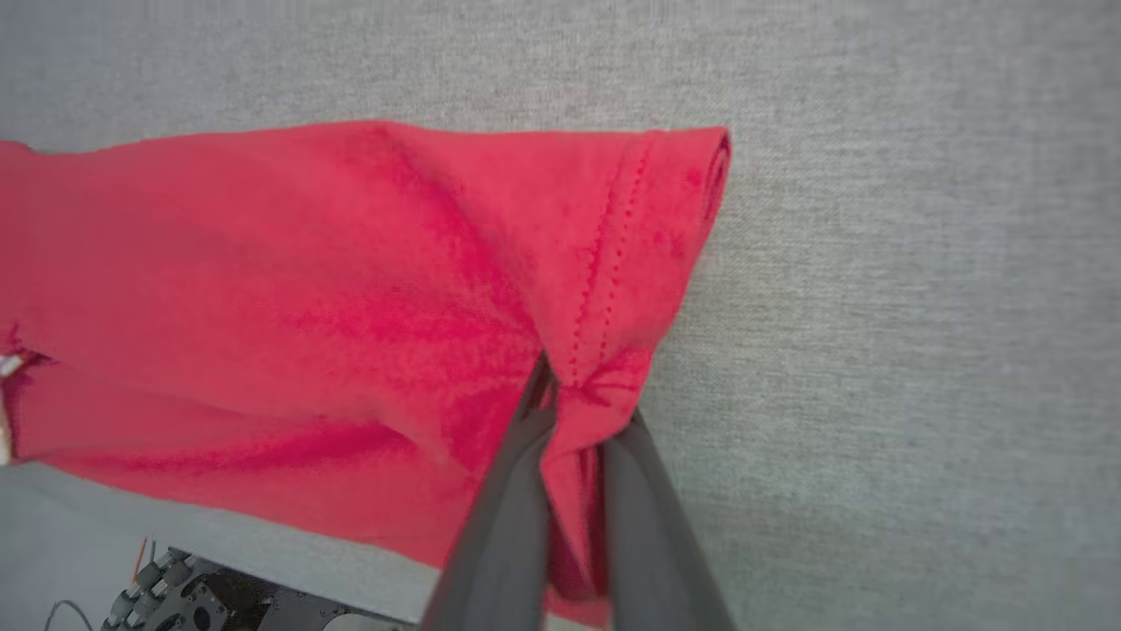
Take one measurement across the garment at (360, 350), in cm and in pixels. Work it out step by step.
Actual span ≈ 13.3 cm
Endpoints: (357, 540), (365, 122)
Span in pixels = √((365 − 357)² + (540 − 122)²) = 418 px
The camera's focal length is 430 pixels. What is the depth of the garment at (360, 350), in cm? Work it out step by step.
Distance from the camera = focal length × actual span ÷ span in pixels = 430 × 13.3 ÷ 418 = 13.7 cm
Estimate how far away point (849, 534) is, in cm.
10.7
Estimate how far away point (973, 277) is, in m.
0.098
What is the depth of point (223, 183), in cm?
13.1
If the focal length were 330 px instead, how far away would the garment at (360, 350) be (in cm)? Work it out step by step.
Distance from the camera = focal length × actual span ÷ span in pixels = 330 × 13.3 ÷ 418 = 10.5 cm
